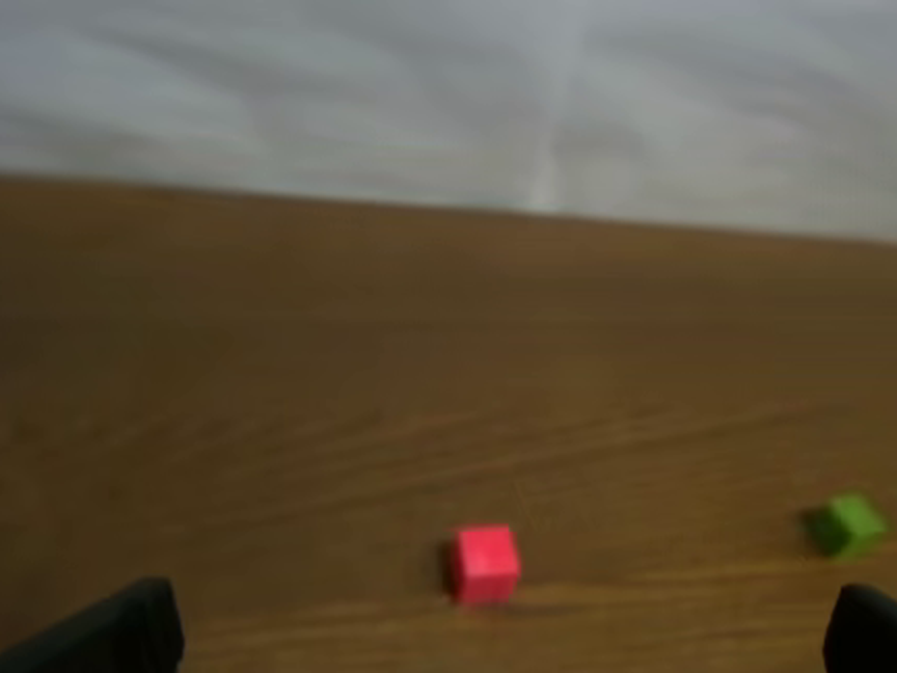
After the green cube located at 848,526 and the red cube located at 488,570 trade places, the green cube located at 848,526 ends up on which side of where it started in the image, right or left? Format: JSON
Answer:
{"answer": "left"}
Knock the red cube located at 488,570 into the green cube located at 848,526: which way does the green cube located at 848,526 go on camera, right or left? Format: JSON
Answer:
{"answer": "right"}
